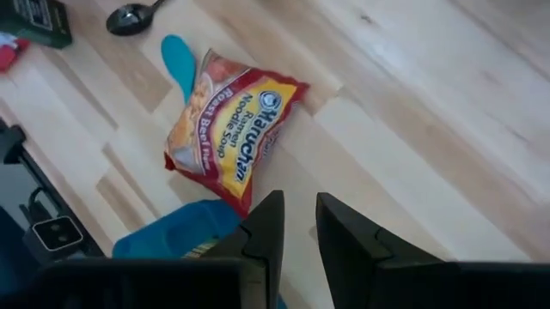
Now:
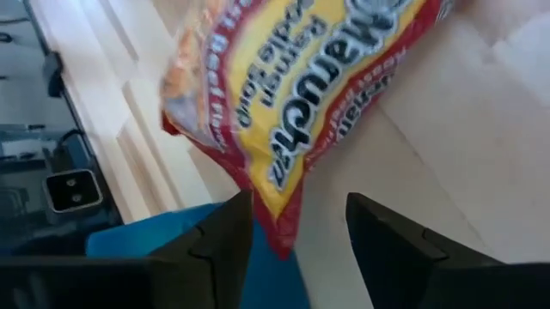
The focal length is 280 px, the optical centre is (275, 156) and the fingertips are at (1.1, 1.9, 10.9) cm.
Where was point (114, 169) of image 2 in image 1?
[92, 211]
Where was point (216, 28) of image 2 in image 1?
[203, 116]
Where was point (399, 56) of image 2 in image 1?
[281, 123]
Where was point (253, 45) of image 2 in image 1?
[223, 123]
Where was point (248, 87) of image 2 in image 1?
[223, 140]
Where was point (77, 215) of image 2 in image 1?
[62, 254]
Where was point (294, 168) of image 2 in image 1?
[248, 170]
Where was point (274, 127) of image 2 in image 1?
[237, 155]
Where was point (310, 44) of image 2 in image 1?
[248, 121]
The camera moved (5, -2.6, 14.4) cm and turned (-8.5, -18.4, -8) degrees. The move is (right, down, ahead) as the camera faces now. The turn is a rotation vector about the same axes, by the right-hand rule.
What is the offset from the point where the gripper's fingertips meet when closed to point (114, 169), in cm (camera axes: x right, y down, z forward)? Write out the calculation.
Match in image 1: (92, 211)
Lens distortion: small
Corrected for the turn = (92, 211) rotated by (8.5, 18.4, 8) degrees = (200, 148)
Shift in x = 200 - 114 = 86 px
Pixels from centre = 200 - 275 = -75 px
Depth = (focal length * move right - pixels from centre * move ahead) / shift = (280 * 5 - (-75) * 14.4) / 86 = (1400 - (-1080)) / 86 = 2480 / 86 = 28.8 cm
Right of the camera ≈ -16.7 cm
Down from the camera ≈ 1.4 cm
From the fingertips = (right, down, depth) - fingertips = (-16.7, 1.4, 28.8) - (1.1, 1.9, 10.9) = (-17.8, -0.5, 17.9) cm
Would the fingertips close on that exact spot? no
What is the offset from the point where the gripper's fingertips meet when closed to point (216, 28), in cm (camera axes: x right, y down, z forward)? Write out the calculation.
Match in image 1: (203, 116)
Lens distortion: small
Corrected for the turn = (203, 116) rotated by (8.5, 18.4, 8) degrees = (303, 70)
Shift in x = 303 - 216 = 87 px
Pixels from centre = 303 - 275 = 28 px
Depth = (focal length * move right - pixels from centre * move ahead) / shift = (280 * 5 - 28 * 14.4) / 87 = (1400 - 403.2) / 87 = 996.8 / 87 = 11.5 cm
Right of the camera = (x - centre x) * depth / focal length = (216 - 275) * 11.5 / 280 = -2.4 cm
Down from the camera = (y - centre y) * depth / focal length = (28 - 156) * 11.5 / 280 = -5.3 cm
From the fingertips = (right, down, depth) - fingertips = (-2.4, -5.3, 11.5) - (1.1, 1.9, 10.9) = (-3.5, -7.2, 0.6) cm
Would the fingertips close on that exact spot? no
